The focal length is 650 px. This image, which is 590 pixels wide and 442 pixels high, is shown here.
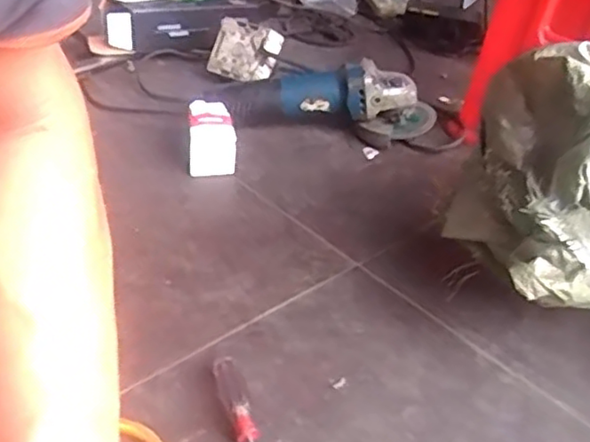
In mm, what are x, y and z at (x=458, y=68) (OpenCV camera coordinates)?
(291, -270, 1105)

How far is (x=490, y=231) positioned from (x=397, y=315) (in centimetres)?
11.2

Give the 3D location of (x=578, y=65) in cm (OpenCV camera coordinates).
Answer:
(20.8, -11.4, 44.8)

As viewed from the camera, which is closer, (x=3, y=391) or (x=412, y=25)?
(x=3, y=391)

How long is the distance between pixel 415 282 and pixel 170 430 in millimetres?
260

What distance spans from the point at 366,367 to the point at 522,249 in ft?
0.522

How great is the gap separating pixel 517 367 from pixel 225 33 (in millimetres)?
671

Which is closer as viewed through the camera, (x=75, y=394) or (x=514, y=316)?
(x=75, y=394)

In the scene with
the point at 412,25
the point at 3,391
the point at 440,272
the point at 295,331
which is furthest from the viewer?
the point at 412,25

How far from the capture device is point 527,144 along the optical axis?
51.1 cm

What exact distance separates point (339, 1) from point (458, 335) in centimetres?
94.3

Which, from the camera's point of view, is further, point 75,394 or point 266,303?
point 266,303

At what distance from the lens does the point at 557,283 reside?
48.4 centimetres

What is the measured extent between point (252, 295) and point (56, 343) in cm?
30.1

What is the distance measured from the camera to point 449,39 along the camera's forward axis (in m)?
1.189

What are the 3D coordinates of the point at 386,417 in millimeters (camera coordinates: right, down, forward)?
(70, 147, 486)

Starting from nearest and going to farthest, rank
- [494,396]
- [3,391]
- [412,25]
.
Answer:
[3,391], [494,396], [412,25]

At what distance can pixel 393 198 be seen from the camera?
28.96 inches

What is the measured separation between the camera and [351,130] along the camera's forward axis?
0.854 m

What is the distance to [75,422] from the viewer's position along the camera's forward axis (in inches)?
11.55

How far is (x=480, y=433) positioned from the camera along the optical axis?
473 mm

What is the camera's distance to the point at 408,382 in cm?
51.3

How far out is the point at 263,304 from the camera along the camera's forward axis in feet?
1.911
